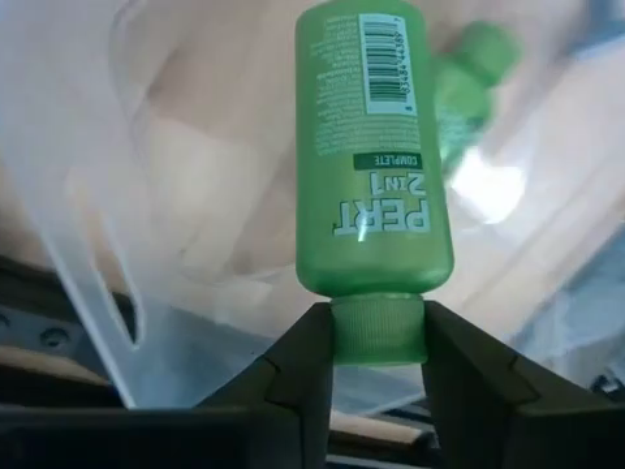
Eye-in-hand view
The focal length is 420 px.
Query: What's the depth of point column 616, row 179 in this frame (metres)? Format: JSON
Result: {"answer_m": 0.242}
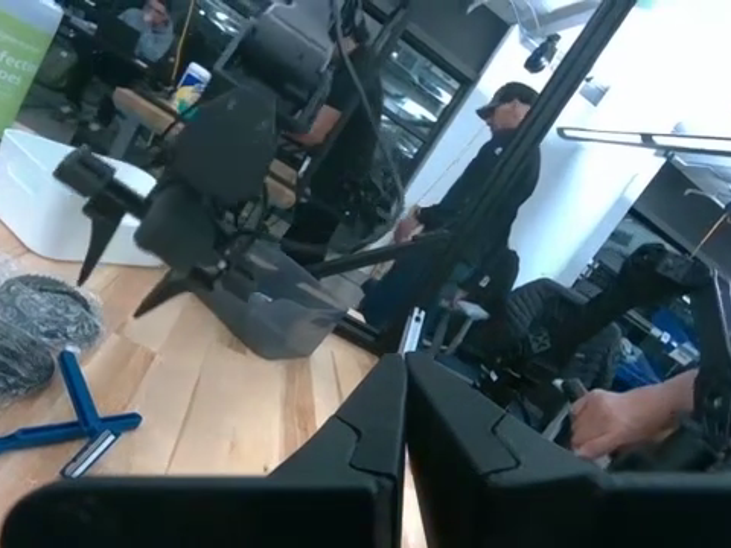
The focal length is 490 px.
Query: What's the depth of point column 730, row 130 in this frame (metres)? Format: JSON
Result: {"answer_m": 2.694}
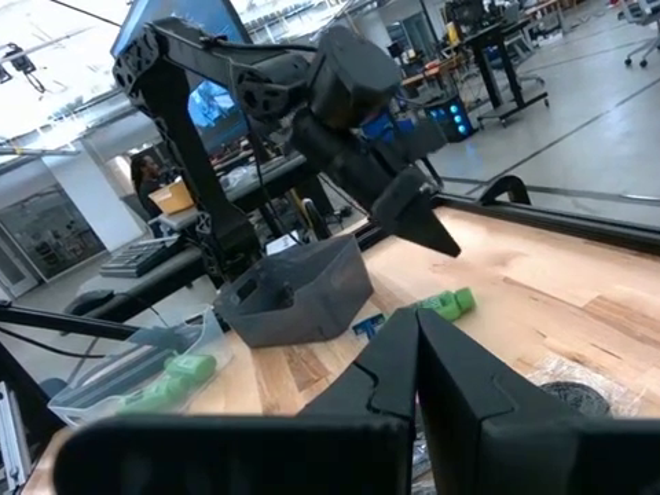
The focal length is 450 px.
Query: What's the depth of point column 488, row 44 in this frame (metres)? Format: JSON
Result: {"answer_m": 4.353}
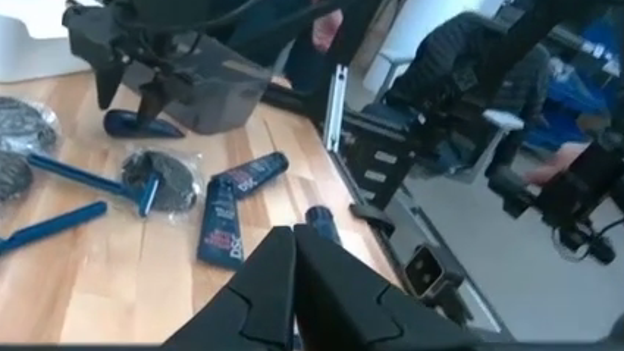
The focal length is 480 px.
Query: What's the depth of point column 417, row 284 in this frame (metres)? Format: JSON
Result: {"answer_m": 0.508}
